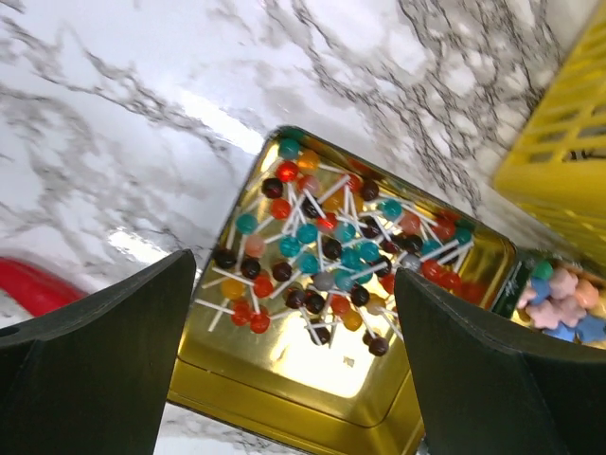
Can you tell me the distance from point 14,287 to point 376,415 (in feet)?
0.855

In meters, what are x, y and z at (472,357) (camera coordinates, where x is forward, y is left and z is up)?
(0.084, -0.038, -0.029)

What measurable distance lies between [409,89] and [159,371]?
0.233 metres

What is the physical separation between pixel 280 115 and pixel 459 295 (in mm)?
179

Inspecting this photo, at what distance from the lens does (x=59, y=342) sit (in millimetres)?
72

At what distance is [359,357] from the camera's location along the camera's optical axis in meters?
0.278

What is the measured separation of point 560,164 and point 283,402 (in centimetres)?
23.3

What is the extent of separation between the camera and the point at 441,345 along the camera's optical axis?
102mm

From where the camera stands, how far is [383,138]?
26.0cm

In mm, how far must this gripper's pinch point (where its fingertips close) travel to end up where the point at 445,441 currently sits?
76

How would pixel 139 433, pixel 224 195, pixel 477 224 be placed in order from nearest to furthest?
pixel 139 433 < pixel 477 224 < pixel 224 195

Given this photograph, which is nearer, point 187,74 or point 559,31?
point 187,74

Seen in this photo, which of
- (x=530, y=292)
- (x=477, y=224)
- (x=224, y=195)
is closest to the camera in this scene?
(x=477, y=224)

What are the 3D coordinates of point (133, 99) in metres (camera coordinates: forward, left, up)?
(0.233, 0.109, 0.084)

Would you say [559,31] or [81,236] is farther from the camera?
[559,31]

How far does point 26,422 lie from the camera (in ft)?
0.202

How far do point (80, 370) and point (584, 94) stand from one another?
0.279m

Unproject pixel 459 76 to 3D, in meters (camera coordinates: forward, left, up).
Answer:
(0.262, -0.110, 0.111)

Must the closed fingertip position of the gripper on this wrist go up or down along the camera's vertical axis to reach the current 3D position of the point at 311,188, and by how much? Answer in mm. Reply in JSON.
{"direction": "up", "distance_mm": 47}

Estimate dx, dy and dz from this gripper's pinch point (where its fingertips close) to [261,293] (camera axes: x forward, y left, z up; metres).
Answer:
(0.098, 0.023, -0.022)

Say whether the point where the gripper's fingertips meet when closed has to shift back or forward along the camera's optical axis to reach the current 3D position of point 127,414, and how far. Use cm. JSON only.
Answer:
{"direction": "back", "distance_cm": 5.3}

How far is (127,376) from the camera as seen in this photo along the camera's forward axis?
96 millimetres

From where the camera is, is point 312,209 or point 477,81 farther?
point 477,81

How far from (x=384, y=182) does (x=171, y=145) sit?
0.139m

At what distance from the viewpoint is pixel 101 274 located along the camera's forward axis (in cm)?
24.5

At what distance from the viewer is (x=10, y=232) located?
233mm

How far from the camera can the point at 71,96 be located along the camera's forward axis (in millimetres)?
228
